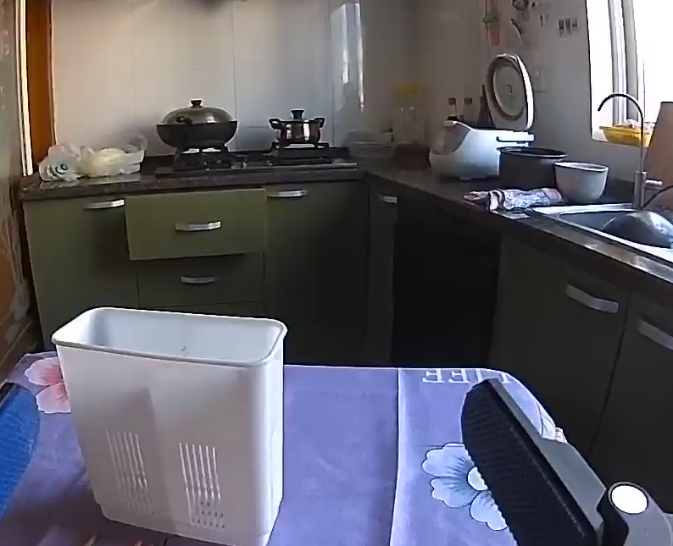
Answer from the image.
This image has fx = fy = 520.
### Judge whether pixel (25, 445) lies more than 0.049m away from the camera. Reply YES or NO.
YES

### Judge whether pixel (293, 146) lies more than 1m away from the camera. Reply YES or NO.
YES

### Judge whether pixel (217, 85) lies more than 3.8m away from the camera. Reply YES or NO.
NO

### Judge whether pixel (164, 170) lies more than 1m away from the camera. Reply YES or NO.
YES

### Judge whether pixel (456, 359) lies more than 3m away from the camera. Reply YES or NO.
NO

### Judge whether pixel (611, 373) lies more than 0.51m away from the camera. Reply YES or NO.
YES

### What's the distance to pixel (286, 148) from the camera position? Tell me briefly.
From the lens, pixel (286, 148) is about 2.06m away.

